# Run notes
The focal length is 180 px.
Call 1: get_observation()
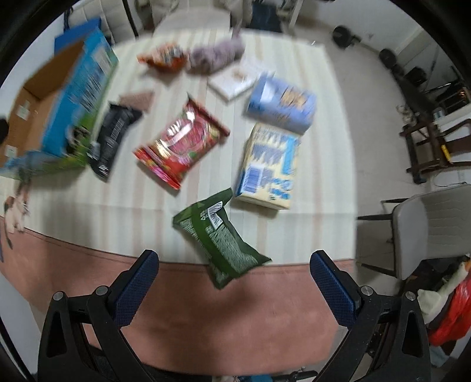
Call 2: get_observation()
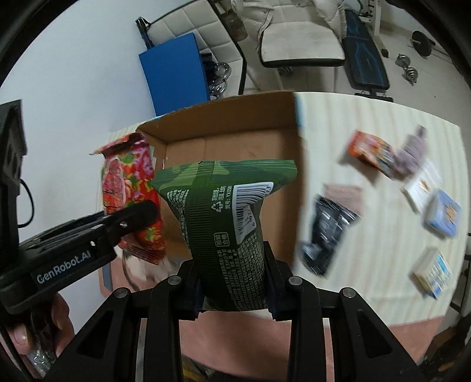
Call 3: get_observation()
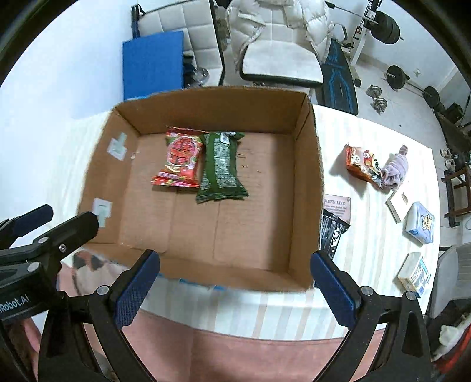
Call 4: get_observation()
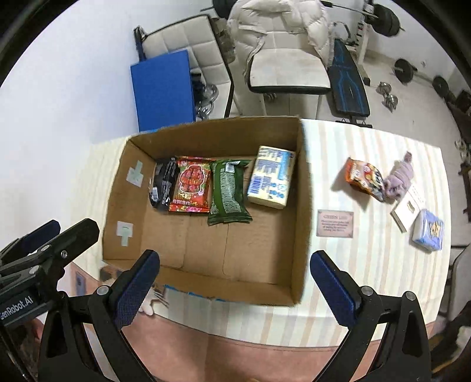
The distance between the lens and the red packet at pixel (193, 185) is 32.9 centimeters.
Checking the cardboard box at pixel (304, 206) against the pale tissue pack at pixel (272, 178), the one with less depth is the cardboard box.
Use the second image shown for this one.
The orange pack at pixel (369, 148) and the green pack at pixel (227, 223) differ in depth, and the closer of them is the green pack.
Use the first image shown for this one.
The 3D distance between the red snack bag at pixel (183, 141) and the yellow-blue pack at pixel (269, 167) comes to 13.6 centimeters.
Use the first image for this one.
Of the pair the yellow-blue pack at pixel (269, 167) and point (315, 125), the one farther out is point (315, 125).
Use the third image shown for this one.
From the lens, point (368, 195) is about 27.6 centimeters away.
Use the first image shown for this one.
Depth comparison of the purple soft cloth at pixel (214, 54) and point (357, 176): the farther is point (357, 176).
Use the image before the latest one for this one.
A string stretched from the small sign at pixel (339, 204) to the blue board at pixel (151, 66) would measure 86.5 centimeters.
